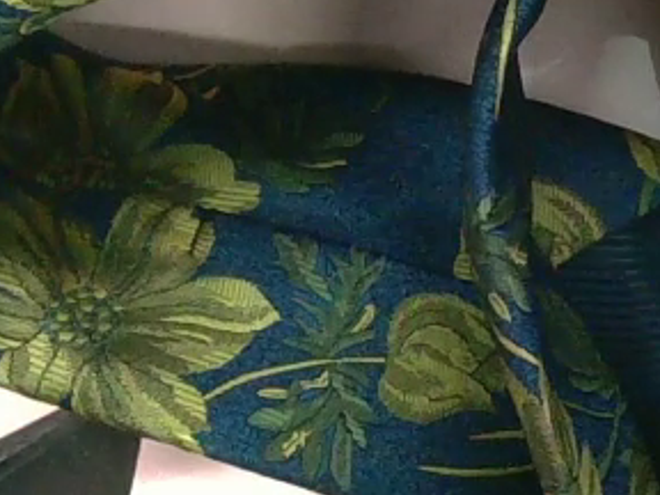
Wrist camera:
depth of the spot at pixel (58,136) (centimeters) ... 14.6
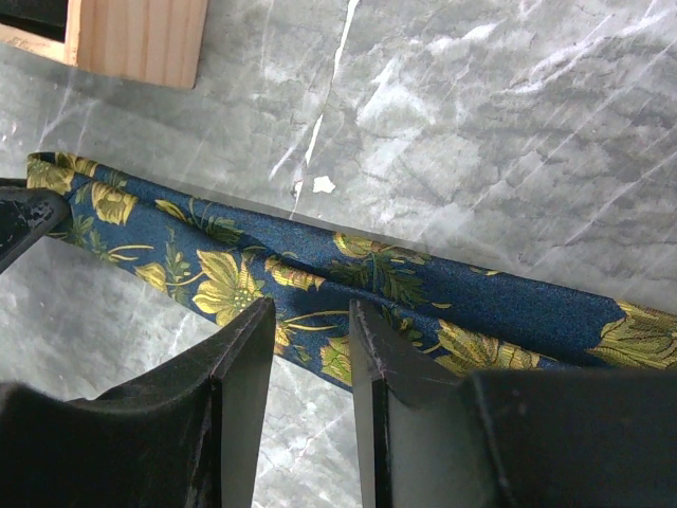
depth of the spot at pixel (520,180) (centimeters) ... 12.6
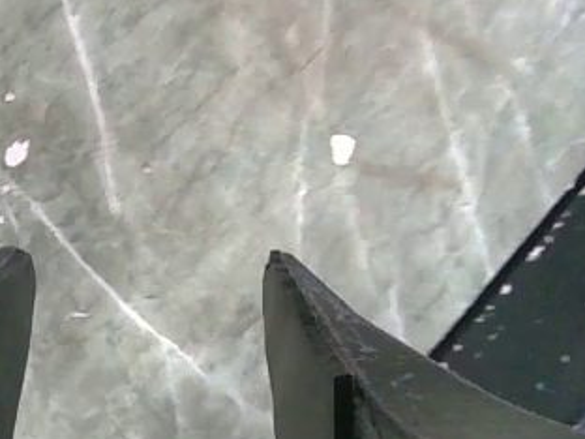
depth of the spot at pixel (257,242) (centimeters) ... 24.7
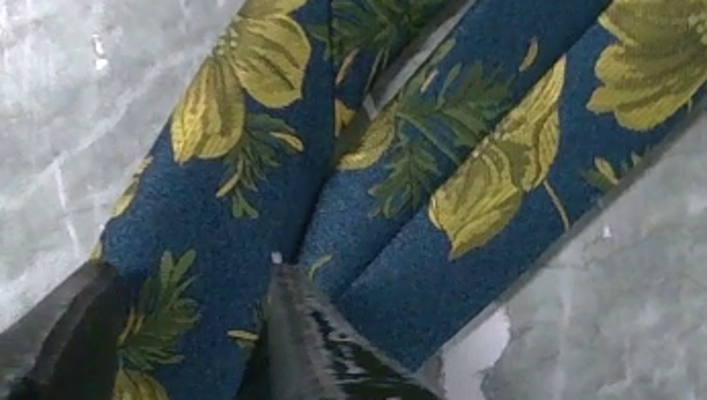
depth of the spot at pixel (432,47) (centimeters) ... 17.1
